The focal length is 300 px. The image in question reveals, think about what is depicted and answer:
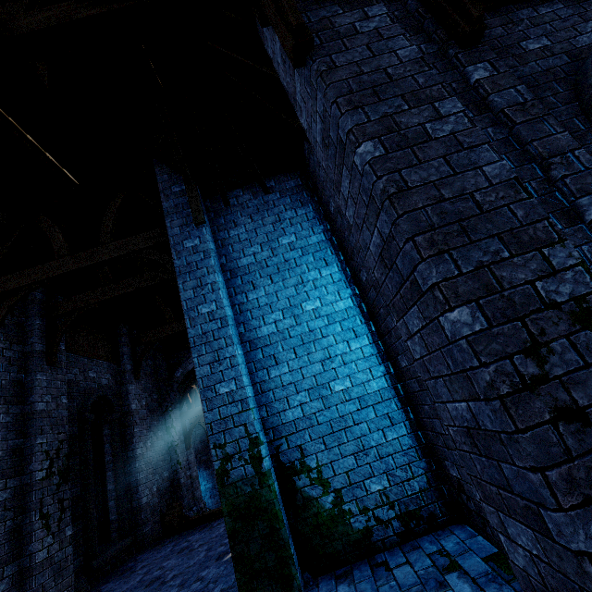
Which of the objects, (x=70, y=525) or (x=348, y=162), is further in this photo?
(x=70, y=525)

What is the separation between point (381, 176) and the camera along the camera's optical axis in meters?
2.34

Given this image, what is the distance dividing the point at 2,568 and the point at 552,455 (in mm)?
8984

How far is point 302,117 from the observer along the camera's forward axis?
381 cm

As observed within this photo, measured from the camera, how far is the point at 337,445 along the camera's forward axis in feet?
15.8

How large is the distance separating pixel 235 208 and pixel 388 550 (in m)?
6.68

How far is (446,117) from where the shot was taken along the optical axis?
8.25ft

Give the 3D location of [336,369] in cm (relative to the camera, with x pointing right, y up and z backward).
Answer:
(71, -130, -523)

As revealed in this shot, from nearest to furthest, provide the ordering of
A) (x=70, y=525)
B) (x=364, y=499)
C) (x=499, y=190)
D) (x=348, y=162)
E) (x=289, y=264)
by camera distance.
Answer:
(x=499, y=190) < (x=348, y=162) < (x=364, y=499) < (x=289, y=264) < (x=70, y=525)

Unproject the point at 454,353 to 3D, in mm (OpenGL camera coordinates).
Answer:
(1083, -395, -2021)

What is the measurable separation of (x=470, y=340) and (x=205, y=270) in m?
4.90

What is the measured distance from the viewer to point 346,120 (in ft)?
8.55

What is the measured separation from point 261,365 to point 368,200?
3674 millimetres

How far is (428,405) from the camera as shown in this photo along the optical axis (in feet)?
13.6

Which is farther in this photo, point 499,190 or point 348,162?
point 348,162

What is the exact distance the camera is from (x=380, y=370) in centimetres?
518

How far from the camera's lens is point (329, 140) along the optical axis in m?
3.09

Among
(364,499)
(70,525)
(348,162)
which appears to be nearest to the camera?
(348,162)

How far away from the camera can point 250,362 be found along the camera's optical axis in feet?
17.6

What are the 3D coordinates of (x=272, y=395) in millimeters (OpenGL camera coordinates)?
(-410, -1730, -5148)

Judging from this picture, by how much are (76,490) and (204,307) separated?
6.55m

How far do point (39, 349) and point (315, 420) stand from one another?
291 inches

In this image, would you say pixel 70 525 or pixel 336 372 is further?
pixel 70 525
